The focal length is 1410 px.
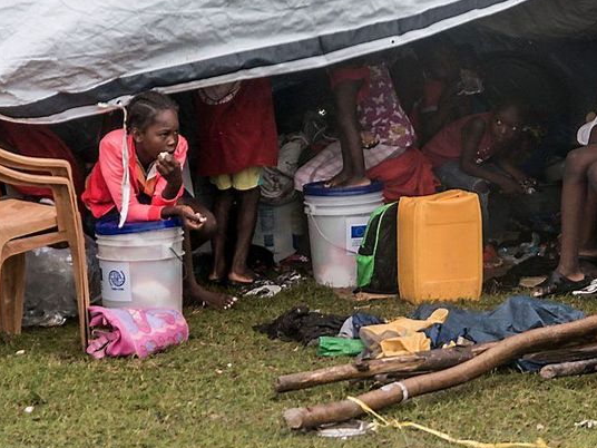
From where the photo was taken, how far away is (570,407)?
4.72 metres

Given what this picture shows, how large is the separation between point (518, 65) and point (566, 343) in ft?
8.51

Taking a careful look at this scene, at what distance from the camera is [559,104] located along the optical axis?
7.38 metres

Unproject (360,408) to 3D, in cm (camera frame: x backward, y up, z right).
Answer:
(-460, -60, 20)

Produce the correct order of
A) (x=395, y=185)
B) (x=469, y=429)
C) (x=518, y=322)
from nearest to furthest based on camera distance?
(x=469, y=429) < (x=518, y=322) < (x=395, y=185)

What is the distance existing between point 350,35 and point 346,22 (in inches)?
2.5

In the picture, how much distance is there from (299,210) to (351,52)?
1.39 m

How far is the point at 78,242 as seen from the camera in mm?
5649

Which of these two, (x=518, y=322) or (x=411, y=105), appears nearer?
(x=518, y=322)

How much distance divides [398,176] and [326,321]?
129cm

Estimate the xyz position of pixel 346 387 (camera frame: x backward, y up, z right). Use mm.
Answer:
(-5014, -578, 171)

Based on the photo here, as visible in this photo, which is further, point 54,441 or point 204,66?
point 204,66

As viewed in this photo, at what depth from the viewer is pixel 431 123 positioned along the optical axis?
733 centimetres

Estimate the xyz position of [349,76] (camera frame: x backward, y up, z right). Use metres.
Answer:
(-6.73, 0.71, 0.24)

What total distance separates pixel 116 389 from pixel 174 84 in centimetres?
140

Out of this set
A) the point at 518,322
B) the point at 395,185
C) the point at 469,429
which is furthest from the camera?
the point at 395,185

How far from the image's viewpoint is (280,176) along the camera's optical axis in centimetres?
705

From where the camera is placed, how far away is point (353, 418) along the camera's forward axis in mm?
4679

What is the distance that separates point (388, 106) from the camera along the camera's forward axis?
6.91 m

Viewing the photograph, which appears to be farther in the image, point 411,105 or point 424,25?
point 411,105

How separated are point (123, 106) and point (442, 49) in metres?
2.08

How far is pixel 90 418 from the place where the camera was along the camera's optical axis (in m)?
4.86

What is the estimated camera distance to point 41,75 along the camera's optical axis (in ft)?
19.0
